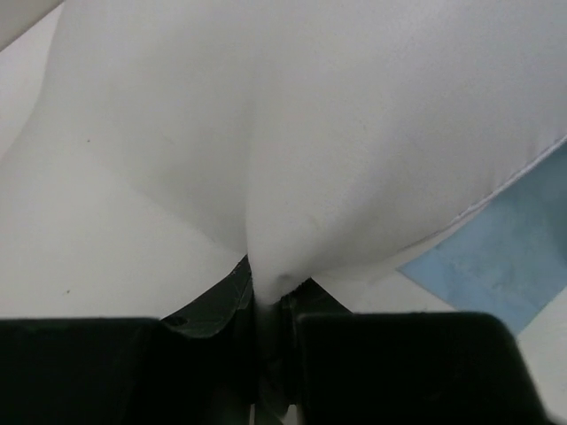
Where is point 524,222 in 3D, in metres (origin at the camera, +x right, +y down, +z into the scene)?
(0.175, 0.004, 0.251)

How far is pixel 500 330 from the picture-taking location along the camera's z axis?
0.112ft

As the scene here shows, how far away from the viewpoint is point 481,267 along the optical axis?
0.258 m

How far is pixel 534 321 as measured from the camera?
0.255 metres

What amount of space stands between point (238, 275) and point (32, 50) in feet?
1.505

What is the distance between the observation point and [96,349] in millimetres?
32

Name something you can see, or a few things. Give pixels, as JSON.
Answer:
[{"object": "pillow", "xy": [309, 133]}]

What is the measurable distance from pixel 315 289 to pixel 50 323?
0.231 feet

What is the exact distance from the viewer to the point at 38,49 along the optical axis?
398 mm

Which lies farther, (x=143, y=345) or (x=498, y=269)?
(x=498, y=269)

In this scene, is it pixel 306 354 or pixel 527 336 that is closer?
pixel 306 354

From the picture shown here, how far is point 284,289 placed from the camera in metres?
0.098

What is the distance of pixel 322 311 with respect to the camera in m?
0.081

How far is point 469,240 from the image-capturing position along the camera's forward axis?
26.1cm

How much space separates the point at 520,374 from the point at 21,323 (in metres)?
0.048

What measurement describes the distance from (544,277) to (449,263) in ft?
0.210

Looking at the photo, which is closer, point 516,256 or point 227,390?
point 227,390

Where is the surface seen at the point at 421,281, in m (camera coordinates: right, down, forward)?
(0.104, 0.049, 0.267)
